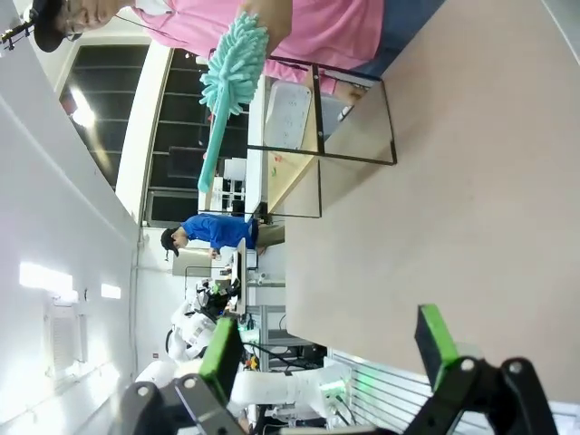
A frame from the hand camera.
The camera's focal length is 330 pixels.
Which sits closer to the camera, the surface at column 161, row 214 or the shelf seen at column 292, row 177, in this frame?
The shelf seen at column 292, row 177
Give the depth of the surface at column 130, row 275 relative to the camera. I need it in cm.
538.0 cm
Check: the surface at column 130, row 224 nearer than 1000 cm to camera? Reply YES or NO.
YES
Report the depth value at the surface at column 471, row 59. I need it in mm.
382 mm
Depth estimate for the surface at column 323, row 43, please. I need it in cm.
65.0 cm
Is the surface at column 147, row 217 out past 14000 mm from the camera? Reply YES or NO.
NO
